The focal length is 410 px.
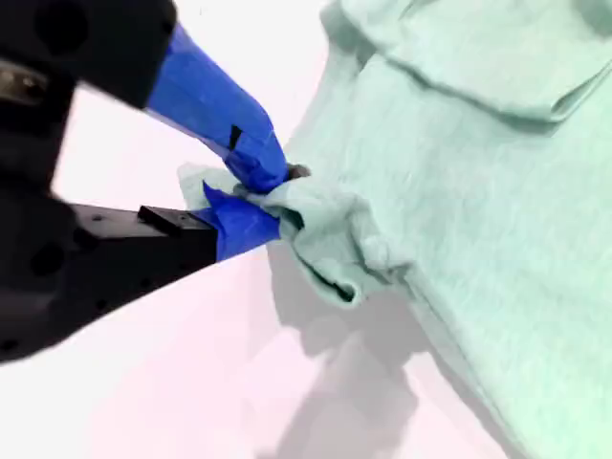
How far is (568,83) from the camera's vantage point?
0.170m

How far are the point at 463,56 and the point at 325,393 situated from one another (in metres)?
0.188

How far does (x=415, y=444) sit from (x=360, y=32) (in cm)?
24.7

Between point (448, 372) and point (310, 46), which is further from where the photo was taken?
point (310, 46)

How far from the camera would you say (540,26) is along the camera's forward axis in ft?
0.635

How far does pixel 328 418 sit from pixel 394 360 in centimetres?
4.2

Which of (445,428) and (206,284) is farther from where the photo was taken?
(206,284)

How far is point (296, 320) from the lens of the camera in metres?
0.217

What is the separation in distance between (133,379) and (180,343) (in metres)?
0.048

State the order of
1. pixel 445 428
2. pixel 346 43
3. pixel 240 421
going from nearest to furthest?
pixel 445 428, pixel 240 421, pixel 346 43

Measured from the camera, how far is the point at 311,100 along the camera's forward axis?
297 mm

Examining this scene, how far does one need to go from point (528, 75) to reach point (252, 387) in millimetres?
210

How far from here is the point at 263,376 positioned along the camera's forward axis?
21.5cm

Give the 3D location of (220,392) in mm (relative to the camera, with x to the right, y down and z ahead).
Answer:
(-59, 103, 229)

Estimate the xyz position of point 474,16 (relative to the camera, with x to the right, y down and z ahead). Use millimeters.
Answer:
(76, -117, 219)

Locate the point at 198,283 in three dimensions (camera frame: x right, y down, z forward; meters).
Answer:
(-0.089, 0.047, 0.285)

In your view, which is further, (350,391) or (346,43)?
(346,43)

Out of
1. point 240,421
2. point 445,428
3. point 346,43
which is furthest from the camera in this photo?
point 346,43

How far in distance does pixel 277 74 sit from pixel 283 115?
0.062 m

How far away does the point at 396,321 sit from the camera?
0.180m

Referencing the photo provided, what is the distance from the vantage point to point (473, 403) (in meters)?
0.148

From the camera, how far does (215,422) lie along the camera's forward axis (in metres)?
0.221

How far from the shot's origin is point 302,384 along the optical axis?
7.81 inches
